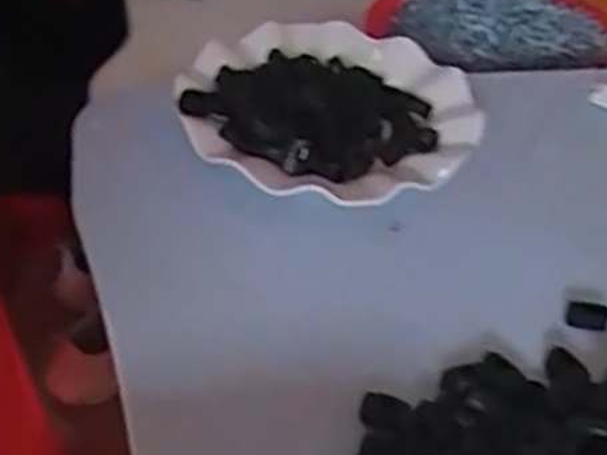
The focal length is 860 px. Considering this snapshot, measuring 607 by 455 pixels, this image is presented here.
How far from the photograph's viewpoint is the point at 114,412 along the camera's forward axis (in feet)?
4.251

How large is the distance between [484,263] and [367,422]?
0.446ft

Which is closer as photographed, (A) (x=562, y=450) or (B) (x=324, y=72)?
(A) (x=562, y=450)

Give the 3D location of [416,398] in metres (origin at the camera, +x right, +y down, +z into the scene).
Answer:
(0.050, 0.075, 0.380)

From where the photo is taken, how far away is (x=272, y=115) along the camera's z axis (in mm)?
523

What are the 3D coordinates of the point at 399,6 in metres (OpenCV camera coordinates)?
(0.093, -0.214, 0.834)

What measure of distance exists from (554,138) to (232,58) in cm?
22.3

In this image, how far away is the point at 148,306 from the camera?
0.626m

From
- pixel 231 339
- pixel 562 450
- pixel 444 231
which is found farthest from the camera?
pixel 231 339

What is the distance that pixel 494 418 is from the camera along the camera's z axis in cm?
36.7

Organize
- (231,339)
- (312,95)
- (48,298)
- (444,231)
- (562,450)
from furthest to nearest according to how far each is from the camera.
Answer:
(48,298), (231,339), (312,95), (444,231), (562,450)

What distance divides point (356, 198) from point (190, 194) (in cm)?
13.2

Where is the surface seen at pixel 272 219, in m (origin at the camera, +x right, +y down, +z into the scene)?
(-0.019, -0.005, 0.522)

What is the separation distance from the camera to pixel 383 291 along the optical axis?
0.515 metres

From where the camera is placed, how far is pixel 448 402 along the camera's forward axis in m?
0.374

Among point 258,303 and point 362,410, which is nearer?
point 362,410

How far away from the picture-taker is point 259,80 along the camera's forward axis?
1.785 ft

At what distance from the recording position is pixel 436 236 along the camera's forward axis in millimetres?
469

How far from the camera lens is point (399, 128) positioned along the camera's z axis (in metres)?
0.535

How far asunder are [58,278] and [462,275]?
3.279 feet

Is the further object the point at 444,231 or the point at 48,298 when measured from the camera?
the point at 48,298

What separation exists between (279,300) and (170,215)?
0.094 metres

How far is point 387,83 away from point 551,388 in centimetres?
26.4
